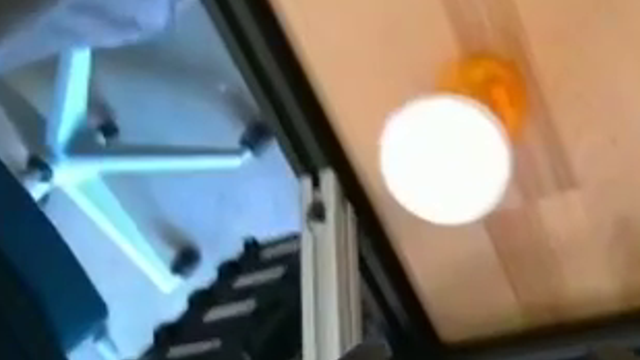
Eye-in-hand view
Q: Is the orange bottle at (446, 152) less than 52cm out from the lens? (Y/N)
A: Y
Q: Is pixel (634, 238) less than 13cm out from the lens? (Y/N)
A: N
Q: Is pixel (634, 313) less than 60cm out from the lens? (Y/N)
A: Y
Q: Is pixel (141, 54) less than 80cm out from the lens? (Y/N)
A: N
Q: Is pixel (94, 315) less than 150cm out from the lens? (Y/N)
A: Y
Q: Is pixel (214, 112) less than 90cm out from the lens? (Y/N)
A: N
